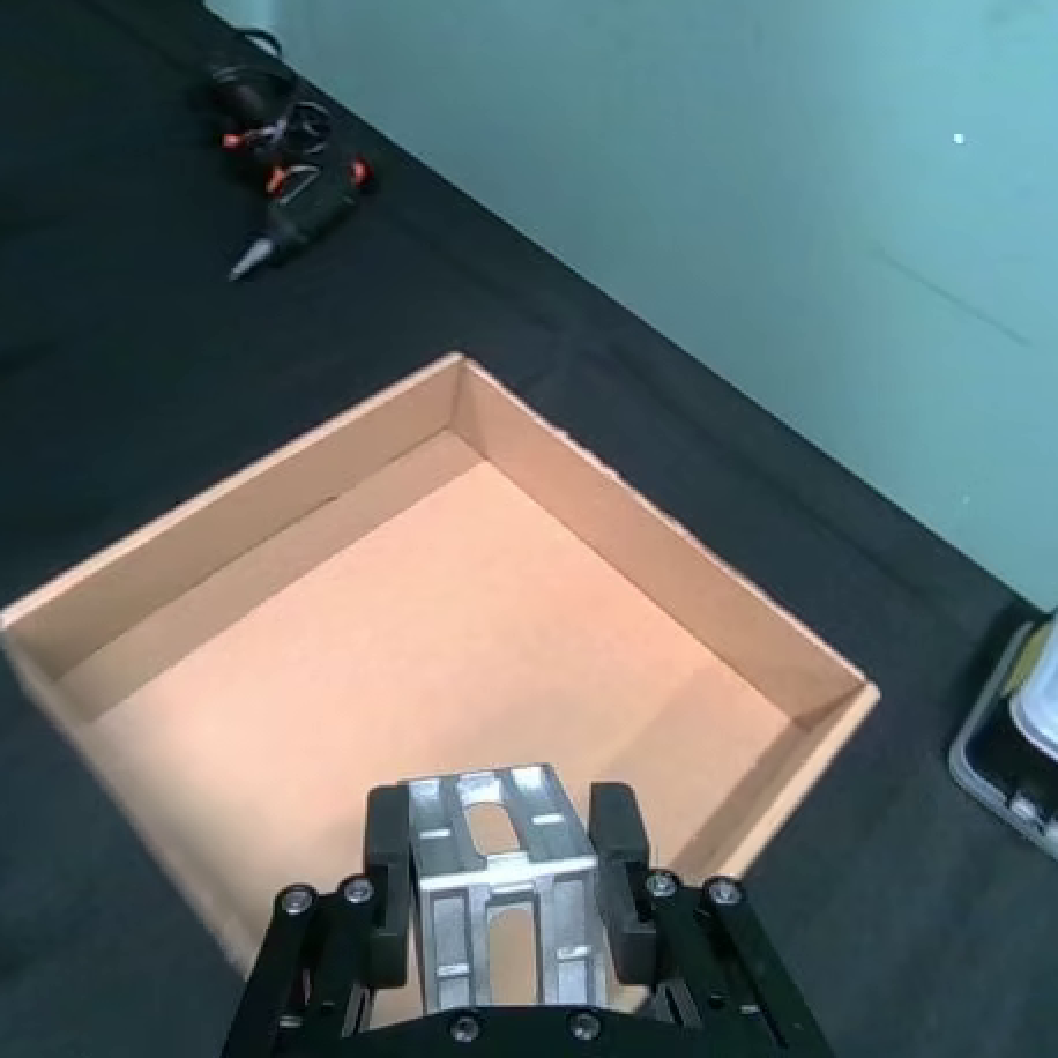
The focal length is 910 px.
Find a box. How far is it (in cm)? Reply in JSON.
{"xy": [426, 590], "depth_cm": 34.5}
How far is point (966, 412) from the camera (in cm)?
64.9
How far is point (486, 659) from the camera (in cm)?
33.0
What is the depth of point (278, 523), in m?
0.347
